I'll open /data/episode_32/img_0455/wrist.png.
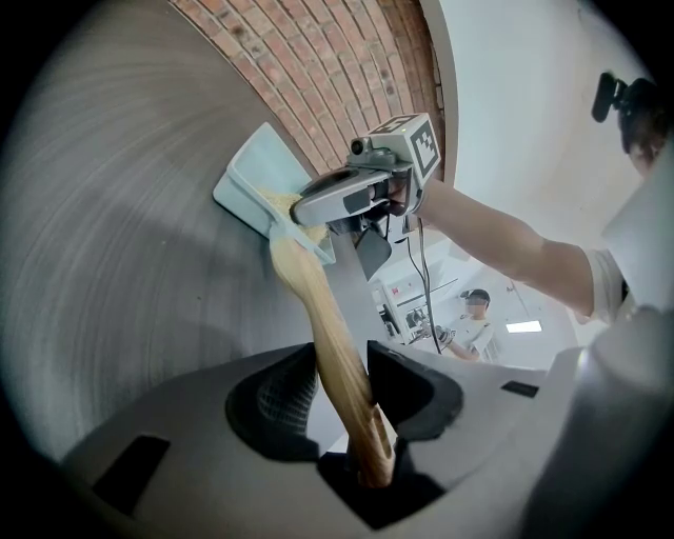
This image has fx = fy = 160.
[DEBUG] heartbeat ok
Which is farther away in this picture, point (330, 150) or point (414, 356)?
Point (330, 150)
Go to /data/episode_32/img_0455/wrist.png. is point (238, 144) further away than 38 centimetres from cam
No
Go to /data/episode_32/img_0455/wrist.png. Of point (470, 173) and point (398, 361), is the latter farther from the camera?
No
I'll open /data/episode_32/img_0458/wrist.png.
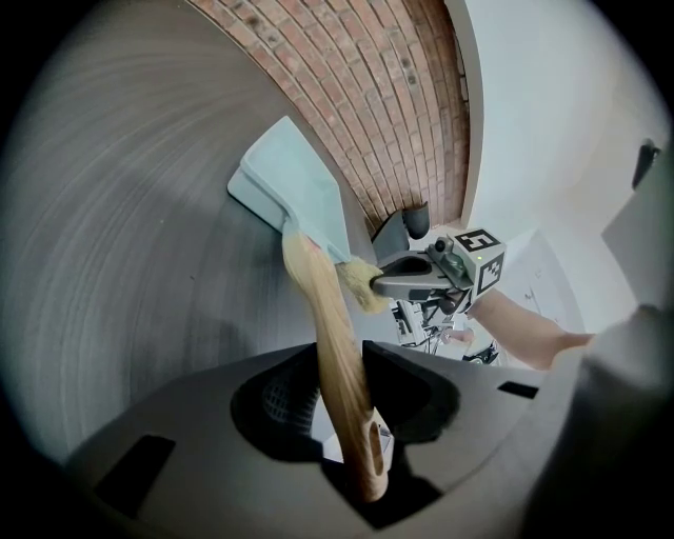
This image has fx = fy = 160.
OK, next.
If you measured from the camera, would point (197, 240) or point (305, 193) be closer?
Point (197, 240)
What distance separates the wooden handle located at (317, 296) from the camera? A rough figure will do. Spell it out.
Nine centimetres
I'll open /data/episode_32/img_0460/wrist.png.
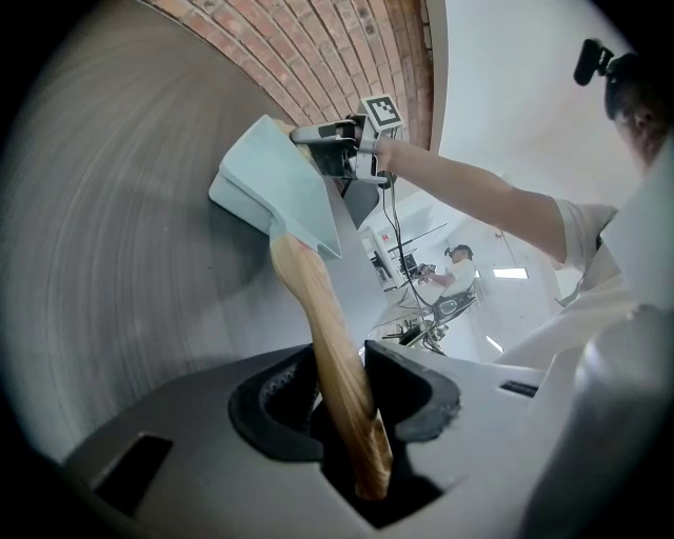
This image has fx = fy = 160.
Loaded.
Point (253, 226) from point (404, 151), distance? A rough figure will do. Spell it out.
Twenty-nine centimetres
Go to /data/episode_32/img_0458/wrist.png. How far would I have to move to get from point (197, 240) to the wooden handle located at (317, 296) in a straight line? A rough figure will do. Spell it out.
Eight centimetres
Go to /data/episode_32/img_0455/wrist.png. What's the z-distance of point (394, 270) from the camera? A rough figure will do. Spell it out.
One hundred forty centimetres
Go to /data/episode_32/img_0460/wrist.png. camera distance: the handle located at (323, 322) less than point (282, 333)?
Yes
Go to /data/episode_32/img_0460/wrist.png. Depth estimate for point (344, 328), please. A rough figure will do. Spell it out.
Nine centimetres
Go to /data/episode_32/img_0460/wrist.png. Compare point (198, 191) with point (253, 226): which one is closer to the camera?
Point (198, 191)
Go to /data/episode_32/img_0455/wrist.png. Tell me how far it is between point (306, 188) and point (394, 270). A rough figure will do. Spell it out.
One hundred thirty-six centimetres
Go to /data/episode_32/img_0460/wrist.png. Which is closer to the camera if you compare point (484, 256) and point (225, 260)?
Point (225, 260)
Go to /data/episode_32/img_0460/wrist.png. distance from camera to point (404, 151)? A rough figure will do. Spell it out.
Twenty-four centimetres
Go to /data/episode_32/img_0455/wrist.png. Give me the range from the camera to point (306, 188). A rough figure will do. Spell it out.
Sixteen centimetres
